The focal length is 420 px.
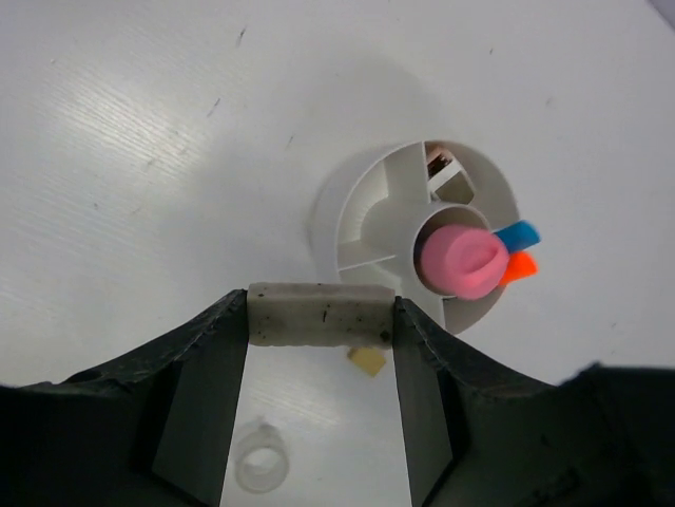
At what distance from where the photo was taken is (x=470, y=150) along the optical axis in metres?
0.290

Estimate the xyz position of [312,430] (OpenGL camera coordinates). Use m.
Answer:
(-0.024, -0.168, -0.401)

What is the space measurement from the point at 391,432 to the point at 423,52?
0.368 metres

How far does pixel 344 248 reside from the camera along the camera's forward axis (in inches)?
12.90

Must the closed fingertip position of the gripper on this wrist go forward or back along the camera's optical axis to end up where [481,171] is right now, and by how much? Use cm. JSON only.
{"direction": "forward", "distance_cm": 15.7}

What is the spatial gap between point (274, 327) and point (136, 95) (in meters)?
0.249

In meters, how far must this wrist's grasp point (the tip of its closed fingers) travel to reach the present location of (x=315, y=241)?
0.179

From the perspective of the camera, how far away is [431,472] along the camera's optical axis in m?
0.085

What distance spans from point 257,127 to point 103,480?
1.003 ft

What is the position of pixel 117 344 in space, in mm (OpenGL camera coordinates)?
(-179, -71, -335)

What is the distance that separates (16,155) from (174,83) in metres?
0.122

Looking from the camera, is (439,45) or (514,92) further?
(514,92)

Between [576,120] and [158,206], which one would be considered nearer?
[158,206]

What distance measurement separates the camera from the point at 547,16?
0.389m

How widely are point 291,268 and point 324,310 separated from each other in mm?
223

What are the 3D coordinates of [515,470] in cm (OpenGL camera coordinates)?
(2.3, -2.8, -5.3)

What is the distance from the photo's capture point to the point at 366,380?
408 millimetres

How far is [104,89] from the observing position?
0.978 feet

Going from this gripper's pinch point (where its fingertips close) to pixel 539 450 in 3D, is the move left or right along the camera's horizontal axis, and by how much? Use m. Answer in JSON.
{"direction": "right", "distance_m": 0.029}

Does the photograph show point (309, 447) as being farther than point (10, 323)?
Yes

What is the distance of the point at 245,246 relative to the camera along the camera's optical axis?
349 mm

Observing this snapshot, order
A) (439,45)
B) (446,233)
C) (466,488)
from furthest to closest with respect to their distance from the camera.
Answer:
(439,45), (446,233), (466,488)

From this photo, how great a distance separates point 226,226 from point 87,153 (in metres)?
0.113

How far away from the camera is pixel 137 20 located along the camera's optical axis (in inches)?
11.64

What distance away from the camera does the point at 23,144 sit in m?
0.291

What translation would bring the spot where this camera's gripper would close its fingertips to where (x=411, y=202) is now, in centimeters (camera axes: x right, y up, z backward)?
(6.1, 5.7, -15.7)

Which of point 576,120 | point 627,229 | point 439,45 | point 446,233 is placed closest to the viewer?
point 446,233
